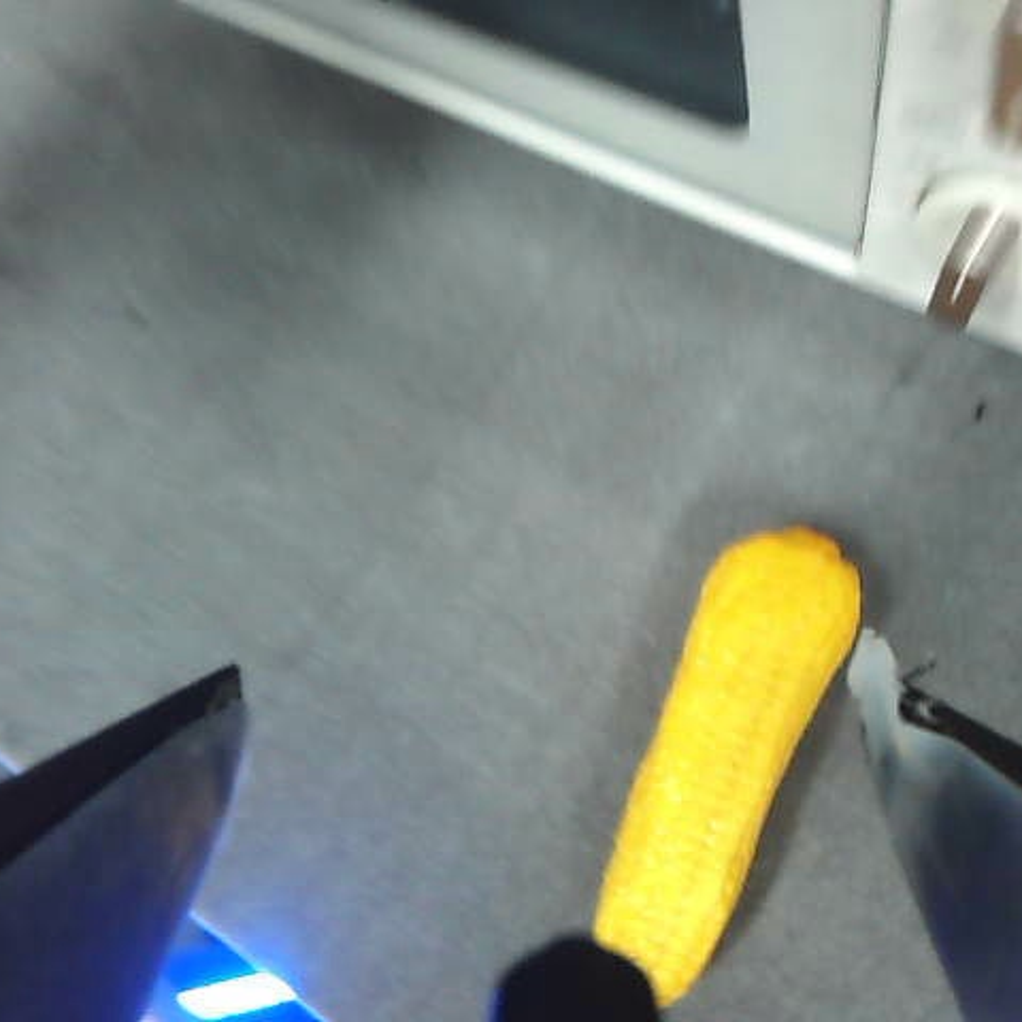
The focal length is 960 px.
- The corn: how wide? I need it in m.
- 0.037 m
- How far does the camera sit from the corn? I need it in m.
- 0.265 m
- Guess the length of the corn. I need it in m.
- 0.130 m
